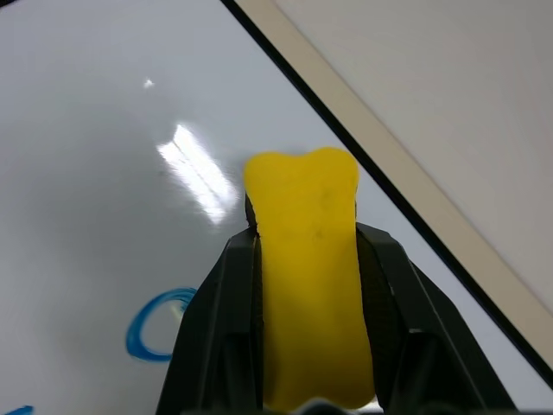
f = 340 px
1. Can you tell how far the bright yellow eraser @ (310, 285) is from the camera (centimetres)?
It's 8.3 cm away.
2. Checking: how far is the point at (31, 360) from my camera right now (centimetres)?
The point at (31, 360) sits about 9.6 cm away.
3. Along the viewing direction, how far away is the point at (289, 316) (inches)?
Estimated at 3.1 in.
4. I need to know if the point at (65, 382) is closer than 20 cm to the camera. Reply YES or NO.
YES.
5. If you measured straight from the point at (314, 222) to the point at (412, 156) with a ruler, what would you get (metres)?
Close to 0.056 m.
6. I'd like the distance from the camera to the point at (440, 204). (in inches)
4.7 in from the camera.
